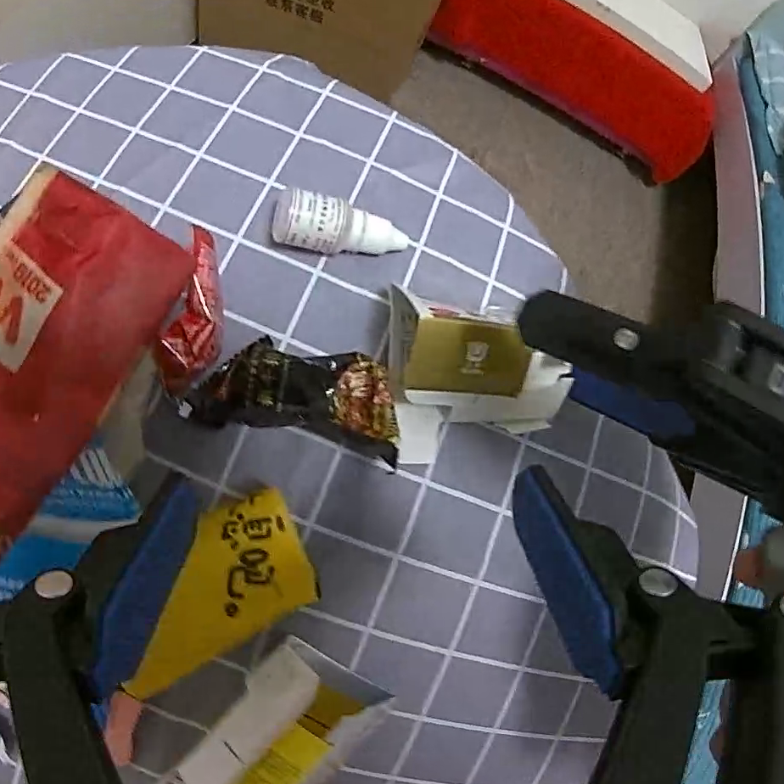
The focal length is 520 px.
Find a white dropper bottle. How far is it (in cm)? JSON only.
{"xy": [331, 220], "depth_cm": 21.1}
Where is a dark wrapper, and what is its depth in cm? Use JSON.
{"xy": [297, 390], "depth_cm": 19.2}
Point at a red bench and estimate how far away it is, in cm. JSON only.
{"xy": [587, 46], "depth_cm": 99.7}
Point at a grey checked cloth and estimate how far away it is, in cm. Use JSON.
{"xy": [391, 182], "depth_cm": 25.0}
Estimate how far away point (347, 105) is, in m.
0.259
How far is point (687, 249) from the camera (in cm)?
126.0
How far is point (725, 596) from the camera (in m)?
0.553
